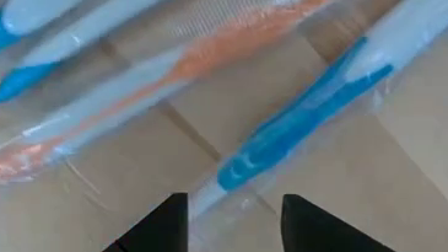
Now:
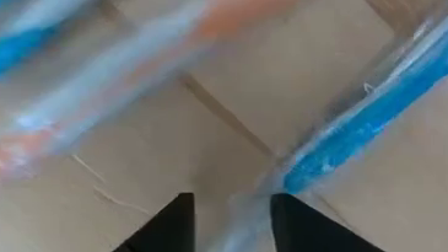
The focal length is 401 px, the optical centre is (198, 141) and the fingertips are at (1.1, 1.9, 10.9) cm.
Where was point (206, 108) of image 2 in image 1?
[183, 132]
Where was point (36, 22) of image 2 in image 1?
[48, 57]
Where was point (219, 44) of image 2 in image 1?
[197, 81]
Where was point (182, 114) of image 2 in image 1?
[161, 138]
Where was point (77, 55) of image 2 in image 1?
[81, 84]
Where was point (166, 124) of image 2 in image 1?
[149, 144]
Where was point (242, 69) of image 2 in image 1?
[214, 101]
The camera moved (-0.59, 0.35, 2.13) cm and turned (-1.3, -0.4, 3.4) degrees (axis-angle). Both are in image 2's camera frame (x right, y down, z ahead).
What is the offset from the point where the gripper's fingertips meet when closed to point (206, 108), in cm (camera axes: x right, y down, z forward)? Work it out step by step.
In image 1: (183, 132)
Lens distortion: small
With the camera's turn undone = (183, 132) rotated by (1.3, 0.4, -3.4) degrees = (185, 124)
Shift in x = 185 − 206 = -21 px
Pixels from centre = 185 − 198 = -13 px
Depth = (focal length × move right − pixels from centre × move ahead) / shift = (401 × (-0.59) − (-13) × 2.13) / (-21) = (-236.59 − (-27.69)) / (-21) = -208.9 / (-21) = 9.9 cm
Right of the camera = (x − centre x) × depth / focal length = (206 − 198) × 9.9 / 401 = 0.2 cm
Down from the camera = (y − centre y) × depth / focal length = (108 − 141) × 9.9 / 401 = -0.8 cm
Offset = (right, down, depth) − fingertips = (0.2, -0.8, 9.9) − (1.1, 1.9, 10.9) = (-0.9, -2.7, -1.0) cm
Between the fingers? no
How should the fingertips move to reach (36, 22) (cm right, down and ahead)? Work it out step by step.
In image 1: (48, 57)
Lens distortion: small
With the camera's turn undone = (48, 57) rotated by (1.3, 0.4, -3.4) degrees = (45, 57)
Shift in y = 57 − 22 = 35 px
Pixels from centre = 57 − 141 = -84 px
Depth = (focal length × move down − pixels from centre × move ahead) / shift = (401 × 0.35 − (-84) × 2.13) / 35 = (140.35 − (-178.92)) / 35 = 319.27 / 35 = 9.1 cm
Right of the camera = (x − centre x) × depth / focal length = (36 − 198) × 9.1 / 401 = -3.7 cm
Down from the camera = (y − centre y) × depth / focal length = (22 − 141) × 9.1 / 401 = -2.7 cm
Offset = (right, down, depth) − fingertips = (-3.7, -2.7, 9.1) − (1.1, 1.9, 10.9) = (-4.8, -4.6, -1.8) cm
Between the fingers? no
